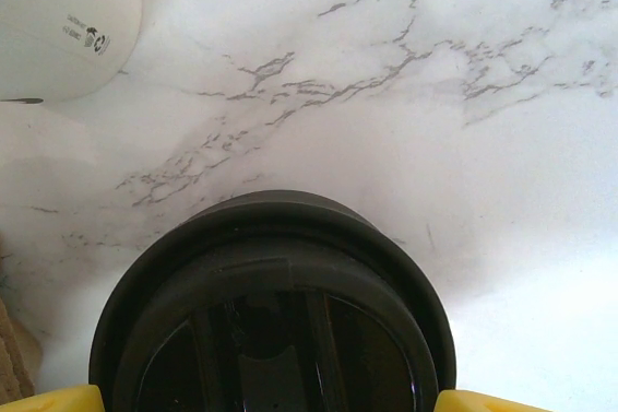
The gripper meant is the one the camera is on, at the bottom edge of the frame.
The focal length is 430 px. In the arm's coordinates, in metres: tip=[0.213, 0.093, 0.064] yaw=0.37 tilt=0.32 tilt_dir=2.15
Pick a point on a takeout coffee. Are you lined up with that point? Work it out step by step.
Takeout coffee: at (274, 354)
Spot straight below the gripper: (270, 406)
Gap right in the image ≈ 0.001 m
Gap up in the image ≈ 0.013 m
Image right, in the arm's axes = (cos(yaw), sin(yaw)) = (cos(0.37), sin(0.37)) = (0.932, 0.362)
Image up, in the arm's axes = (-sin(yaw), cos(yaw)) = (-0.362, 0.932)
Move = gap right × image right + gap up × image up = 0.001 × (0.932, 0.362) + 0.013 × (-0.362, 0.932) = (-0.004, 0.012) m
Target = tip + move = (0.213, 0.093) + (-0.004, 0.012) = (0.209, 0.105) m
Distance to move = √((-0.004)² + 0.012²) = 0.013 m
Lined up (within 0.02 m)? 0.013 < 0.02, so yes
